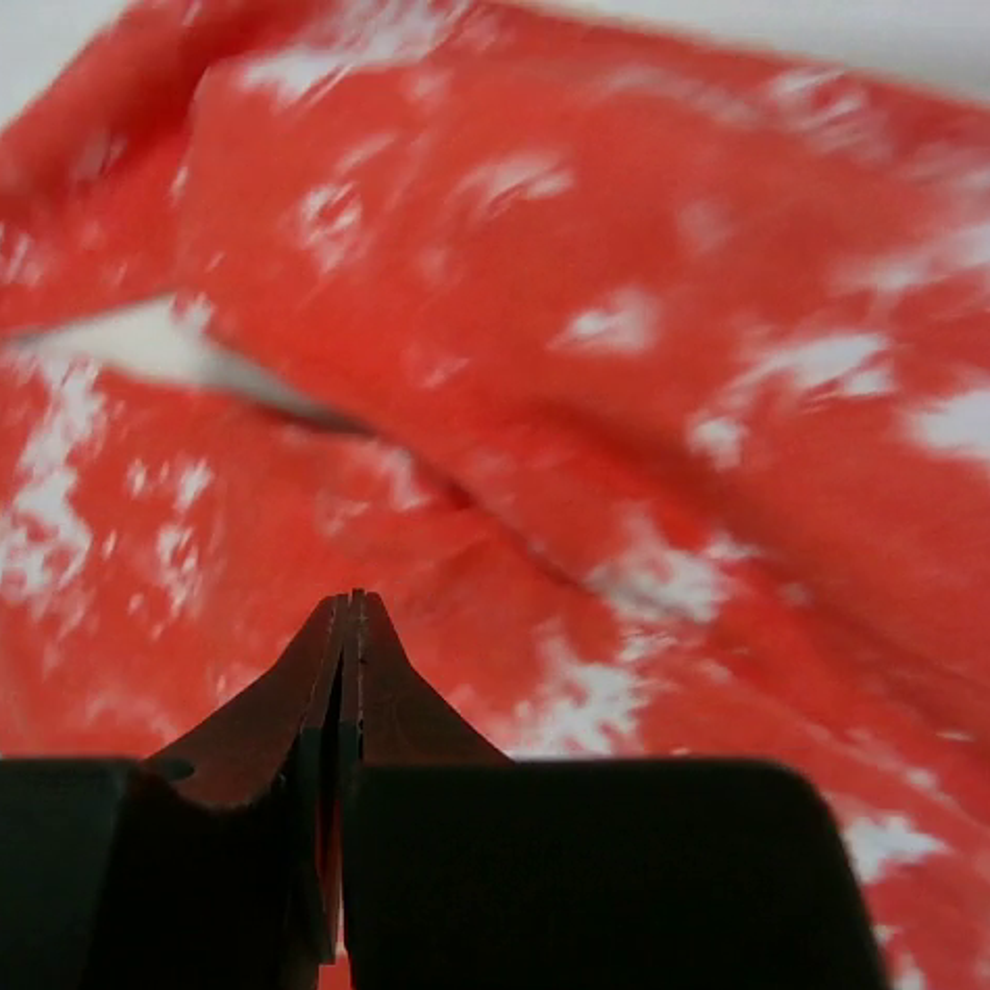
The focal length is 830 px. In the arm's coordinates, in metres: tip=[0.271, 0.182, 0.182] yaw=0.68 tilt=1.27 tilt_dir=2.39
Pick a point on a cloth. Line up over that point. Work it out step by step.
Cloth: pixel (545, 313)
Where the gripper would land: (549, 705)
Error right in the image ≈ 0.016 m
Error up in the image ≈ 0.130 m
Image right, in the arm's axes = (cos(yaw), sin(yaw)) = (cos(0.68), sin(0.68)) = (0.778, 0.629)
Image up, in the arm's axes = (-sin(yaw), cos(yaw)) = (-0.629, 0.778)
Move = error right · image right + error up · image up = 0.016 · (0.778, 0.629) + 0.130 · (-0.629, 0.778) = (-0.069, 0.111) m
Goal = tip + move = (0.271, 0.182) + (-0.069, 0.111) = (0.202, 0.293) m
Distance to move = √((-0.069)² + 0.111²) = 0.131 m
Lined up before the move (within 0.02 m)? 0.131 ≥ 0.02, so no
